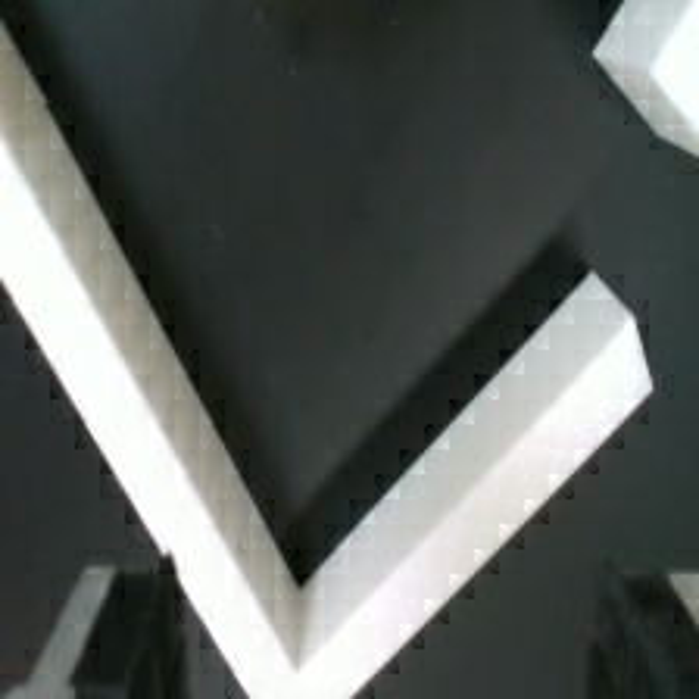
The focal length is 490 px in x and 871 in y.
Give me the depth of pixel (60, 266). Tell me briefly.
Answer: Estimated at 0.160 m.
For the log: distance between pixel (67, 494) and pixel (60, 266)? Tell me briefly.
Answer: 0.080 m or so.
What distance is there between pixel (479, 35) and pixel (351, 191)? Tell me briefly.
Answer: roughly 0.057 m
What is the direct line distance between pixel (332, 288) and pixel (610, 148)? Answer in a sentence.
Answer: I'd say 0.114 m.
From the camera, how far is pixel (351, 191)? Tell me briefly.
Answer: 0.191 m or so.
